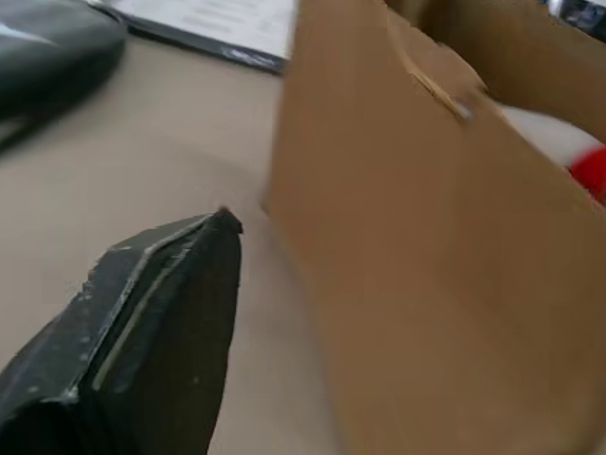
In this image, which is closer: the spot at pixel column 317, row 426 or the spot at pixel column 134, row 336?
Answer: The spot at pixel column 134, row 336
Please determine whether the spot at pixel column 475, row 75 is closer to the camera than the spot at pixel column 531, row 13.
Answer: Yes
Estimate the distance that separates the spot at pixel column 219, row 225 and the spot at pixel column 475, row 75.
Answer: 101 millimetres
